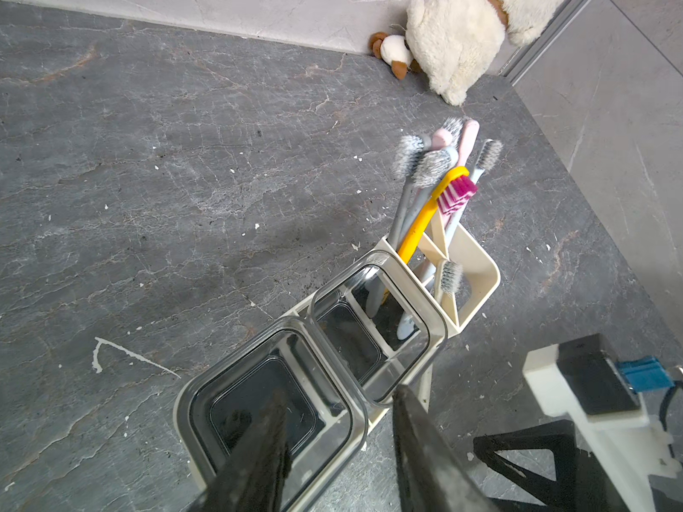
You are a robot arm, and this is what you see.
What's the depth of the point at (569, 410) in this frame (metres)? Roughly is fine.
Around 0.16 metres.
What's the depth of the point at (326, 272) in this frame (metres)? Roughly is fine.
Around 0.31 metres.
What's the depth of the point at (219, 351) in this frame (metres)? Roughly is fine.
Around 0.25 metres.
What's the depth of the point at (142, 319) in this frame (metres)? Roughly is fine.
Around 0.24 metres.
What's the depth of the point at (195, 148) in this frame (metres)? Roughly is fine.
Around 0.31 metres.
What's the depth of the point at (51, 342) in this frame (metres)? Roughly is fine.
Around 0.21 metres.
